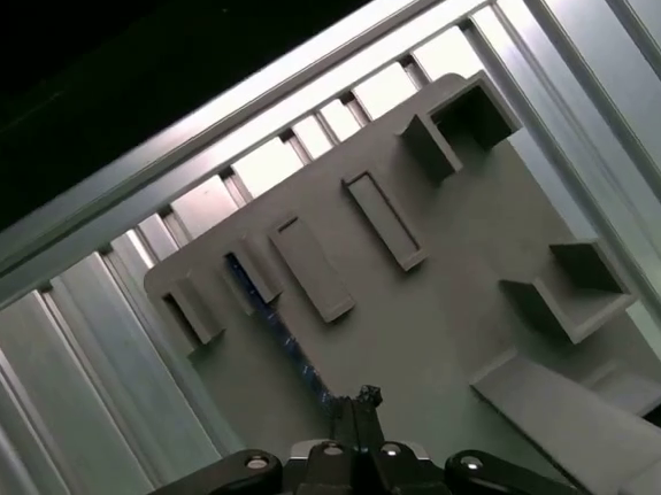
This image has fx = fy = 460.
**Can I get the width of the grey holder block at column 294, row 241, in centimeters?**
Just about 1.9 cm.

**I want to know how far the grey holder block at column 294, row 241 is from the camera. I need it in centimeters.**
23.4 cm or so.

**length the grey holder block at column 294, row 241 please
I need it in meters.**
Best guess, 0.056 m.

